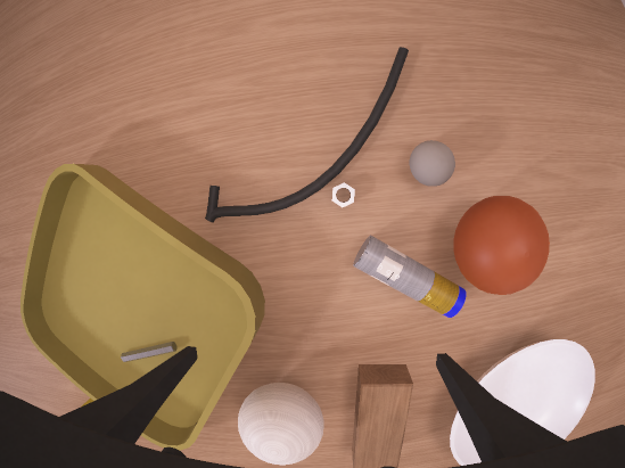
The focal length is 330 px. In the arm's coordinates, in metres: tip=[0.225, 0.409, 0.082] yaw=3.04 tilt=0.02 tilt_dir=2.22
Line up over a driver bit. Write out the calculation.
Driver bit: pixel (149, 352)
Spot straight below the gripper: (323, 287)
Gap right in the picture: about -0.128 m
Gap up in the picture: about -0.052 m
Picture right, in the arm's axes = (cos(yaw), sin(yaw)) = (cos(3.04), sin(3.04)) = (-0.995, 0.101)
Picture up, in the arm's axes = (-sin(yaw), cos(yaw)) = (-0.101, -0.995)
Move = gap right * picture right + gap up * picture up = -0.128 * (-0.995, 0.101) + (-0.052) * (-0.101, -0.995) = (0.133, 0.039) m
Goal = tip + move = (0.225, 0.409) + (0.133, 0.039) = (0.358, 0.448) m
Length of the move = sqrt(0.133^2 + 0.039^2) = 0.139 m
Lined up before the move (within 0.02 m)? 0.139 >= 0.02, so no
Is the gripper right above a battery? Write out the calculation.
Battery: pixel (410, 277)
Spot straight below the gripper: (323, 287)
Gap right in the picture: about 0.050 m
Gap up in the picture: about 0.012 m
Picture right, in the arm's axes = (cos(yaw), sin(yaw)) = (cos(3.04), sin(3.04)) = (-0.995, 0.101)
Picture up, in the arm's axes = (-sin(yaw), cos(yaw)) = (-0.101, -0.995)
Move = gap right * picture right + gap up * picture up = 0.050 * (-0.995, 0.101) + 0.012 * (-0.101, -0.995) = (-0.051, -0.007) m
Goal = tip + move = (0.225, 0.409) + (-0.051, -0.007) = (0.174, 0.402) m
Length of the move = sqrt((-0.051)^2 + (-0.007)^2) = 0.051 m
Lined up (within 0.02 m)? 0.051 >= 0.02, so no
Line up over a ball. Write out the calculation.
Ball: pixel (280, 424)
Spot straight below the gripper: (323, 287)
Gap right in the picture: about -0.024 m
Gap up in the picture: about -0.070 m
Picture right, in the arm's axes = (cos(yaw), sin(yaw)) = (cos(3.04), sin(3.04)) = (-0.995, 0.101)
Picture up, in the arm's axes = (-sin(yaw), cos(yaw)) = (-0.101, -0.995)
Move = gap right * picture right + gap up * picture up = -0.024 * (-0.995, 0.101) + (-0.070) * (-0.101, -0.995) = (0.031, 0.067) m
Goal = tip + move = (0.225, 0.409) + (0.031, 0.067) = (0.256, 0.476) m
Length of the move = sqrt(0.031^2 + 0.067^2) = 0.074 m
Lined up before the move (within 0.02 m)? 0.074 >= 0.02, so no
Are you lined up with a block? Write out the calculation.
Block: pixel (380, 415)
Spot straight below the gripper: (323, 287)
Gap right in the picture: about 0.037 m
Gap up in the picture: about -0.080 m
Picture right, in the arm's axes = (cos(yaw), sin(yaw)) = (cos(3.04), sin(3.04)) = (-0.995, 0.101)
Picture up, in the arm's axes = (-sin(yaw), cos(yaw)) = (-0.101, -0.995)
Move = gap right * picture right + gap up * picture up = 0.037 * (-0.995, 0.101) + (-0.080) * (-0.101, -0.995) = (-0.029, 0.083) m
Goal = tip + move = (0.225, 0.409) + (-0.029, 0.083) = (0.196, 0.492) m
Length of the move = sqrt((-0.029)^2 + 0.083^2) = 0.088 m
Lined up (within 0.02 m)? 0.088 >= 0.02, so no
